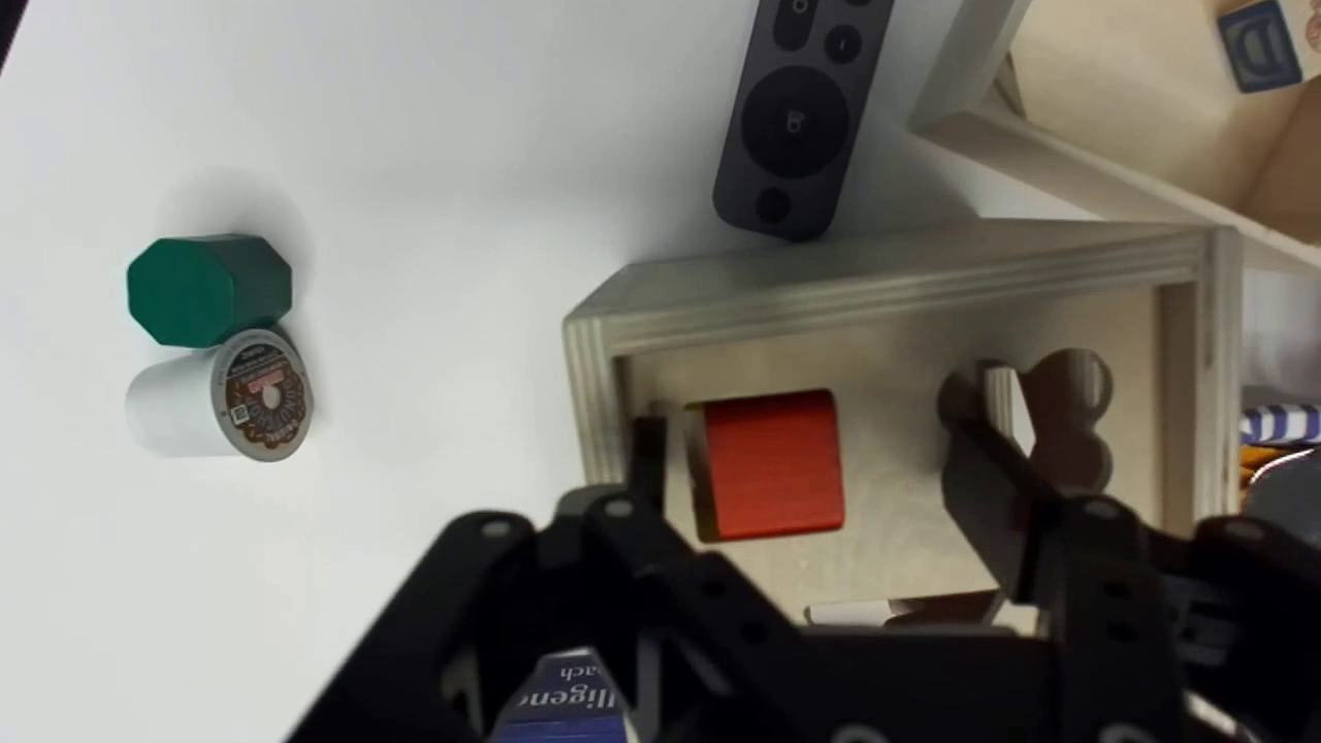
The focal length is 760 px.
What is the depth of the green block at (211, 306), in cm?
26.3
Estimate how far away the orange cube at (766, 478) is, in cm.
17.4
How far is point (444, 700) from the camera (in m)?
0.084
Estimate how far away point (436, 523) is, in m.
0.323
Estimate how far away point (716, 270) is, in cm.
22.2
